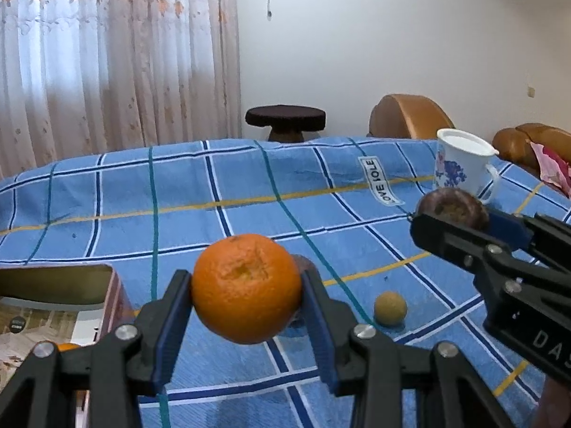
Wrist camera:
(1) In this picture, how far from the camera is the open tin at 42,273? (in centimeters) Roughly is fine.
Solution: It's roughly 19 cm from the lens.
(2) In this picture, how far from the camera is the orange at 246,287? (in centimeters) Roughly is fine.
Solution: It's roughly 10 cm from the lens.
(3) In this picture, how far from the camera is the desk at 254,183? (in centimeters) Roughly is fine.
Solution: It's roughly 37 cm from the lens.
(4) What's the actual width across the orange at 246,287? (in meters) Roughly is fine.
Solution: Best guess: 0.04 m.
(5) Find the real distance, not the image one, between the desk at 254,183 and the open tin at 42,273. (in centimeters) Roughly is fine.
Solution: approx 27 cm
